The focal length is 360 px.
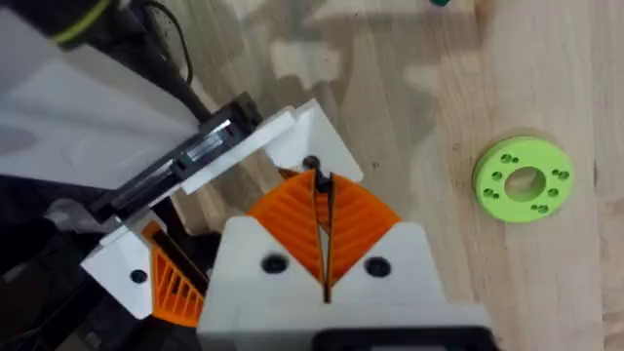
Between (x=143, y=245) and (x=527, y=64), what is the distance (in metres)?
0.354

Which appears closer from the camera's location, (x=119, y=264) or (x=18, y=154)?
(x=18, y=154)

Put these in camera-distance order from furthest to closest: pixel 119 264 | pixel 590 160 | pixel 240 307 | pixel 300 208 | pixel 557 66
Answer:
1. pixel 590 160
2. pixel 557 66
3. pixel 119 264
4. pixel 300 208
5. pixel 240 307

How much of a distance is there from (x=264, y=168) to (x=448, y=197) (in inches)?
8.01

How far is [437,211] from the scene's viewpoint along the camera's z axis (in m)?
0.394

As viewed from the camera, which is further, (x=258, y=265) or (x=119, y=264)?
(x=119, y=264)

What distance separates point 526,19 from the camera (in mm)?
319

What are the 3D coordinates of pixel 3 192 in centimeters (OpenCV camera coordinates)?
(-130.0, 9.2, 148.0)

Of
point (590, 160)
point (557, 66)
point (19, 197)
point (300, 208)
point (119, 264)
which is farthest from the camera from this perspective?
point (19, 197)

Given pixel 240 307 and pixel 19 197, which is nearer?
pixel 240 307

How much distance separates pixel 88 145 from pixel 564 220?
43.7 cm

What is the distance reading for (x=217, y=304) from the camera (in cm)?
12.1

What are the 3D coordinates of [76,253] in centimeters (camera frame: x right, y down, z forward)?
(-100.3, 35.0, 149.0)

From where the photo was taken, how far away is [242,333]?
0.371ft

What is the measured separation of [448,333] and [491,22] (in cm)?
31.2

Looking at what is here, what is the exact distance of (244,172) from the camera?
0.399m

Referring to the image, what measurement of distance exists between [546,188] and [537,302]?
0.162m

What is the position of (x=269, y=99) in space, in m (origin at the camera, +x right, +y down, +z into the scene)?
(-0.048, -0.073, 0.367)

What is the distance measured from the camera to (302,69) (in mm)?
353

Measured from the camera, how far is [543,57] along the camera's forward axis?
1.078 feet

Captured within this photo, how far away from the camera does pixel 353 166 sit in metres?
0.208

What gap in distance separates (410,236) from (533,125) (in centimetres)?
27.3

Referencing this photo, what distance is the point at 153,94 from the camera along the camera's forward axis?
16.3 centimetres
